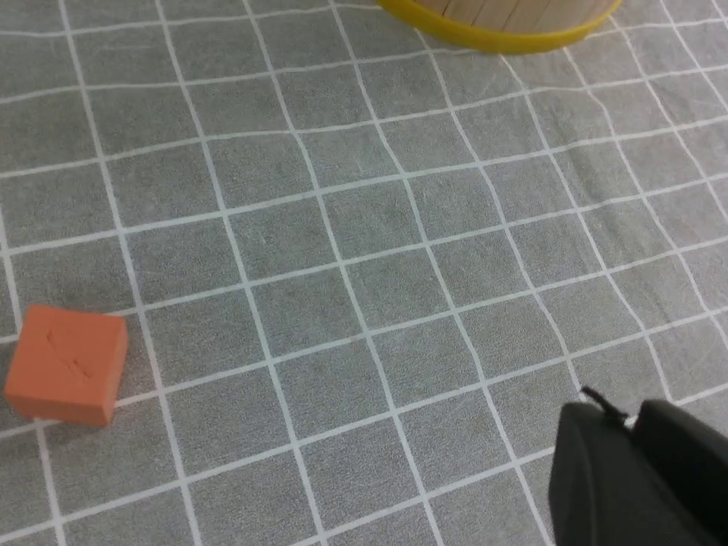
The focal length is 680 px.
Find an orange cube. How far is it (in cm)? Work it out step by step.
Location: (71, 349)
Edges: (58, 419), (74, 312)
Apparent size = √((74 − 58)² + (419 − 312)²) = 108 px
Actual size ≈ 4.3 cm
Depth = focal length × actual size / apparent size = 680 × 4.3 / 108 = 27.1 cm
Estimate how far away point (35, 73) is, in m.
0.344
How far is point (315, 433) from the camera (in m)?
0.303
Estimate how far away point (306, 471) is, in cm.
29.5
